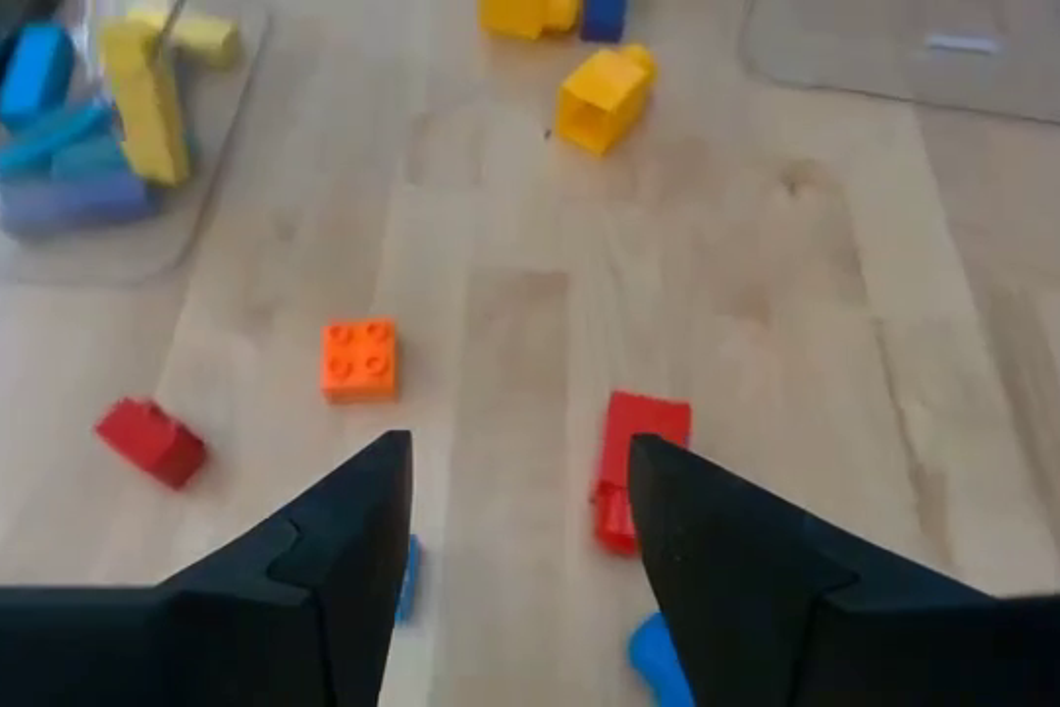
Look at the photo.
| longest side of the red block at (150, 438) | 4.1 centimeters |
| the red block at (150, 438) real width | 2.2 centimeters |
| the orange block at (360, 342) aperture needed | 3.1 centimeters |
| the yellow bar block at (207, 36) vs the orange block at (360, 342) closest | the orange block |
